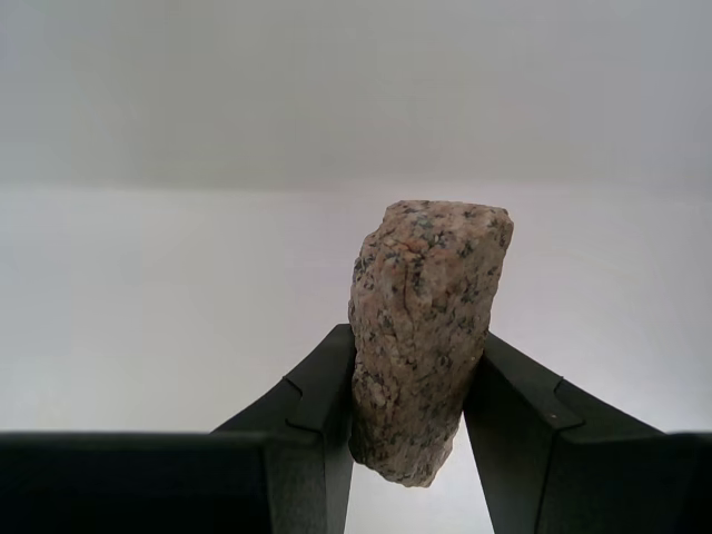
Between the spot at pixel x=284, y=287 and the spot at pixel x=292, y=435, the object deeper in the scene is the spot at pixel x=284, y=287.
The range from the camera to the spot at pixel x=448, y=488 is 19cm.
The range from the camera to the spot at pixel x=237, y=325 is 18cm.
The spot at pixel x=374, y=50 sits 17cm from the camera.
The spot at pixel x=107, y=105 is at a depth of 17cm.
